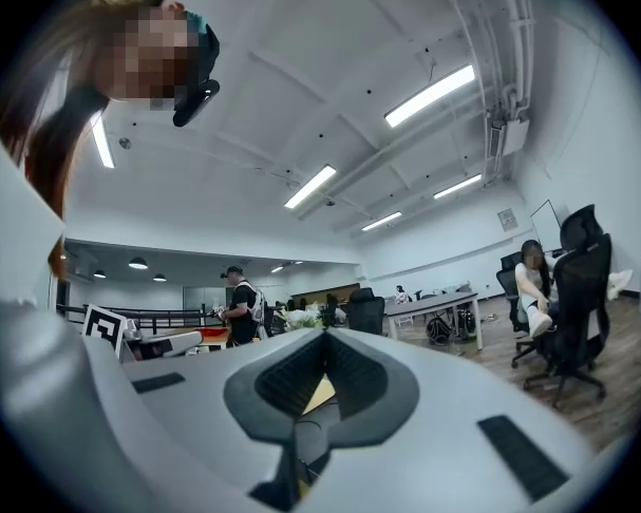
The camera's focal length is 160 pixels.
The real-world distance between point (236, 269) and point (193, 141) is approximately 2.33 m.
For point (199, 197) versus point (366, 135), closer to the camera is point (366, 135).
Relative to the camera, point (460, 286) sits at a depth of 3.10 m.
Comparing point (199, 260) with point (236, 269), the nearer to the camera is point (236, 269).
The distance from the camera to point (298, 126) comes out to 2.10 m.
The estimated distance from point (460, 286) to point (298, 126) is 4.86 m.
The 3D distance between point (366, 135) and point (199, 260) comes to 6.92 m.
Looking through the camera, point (193, 141) is about 1.92 m away.
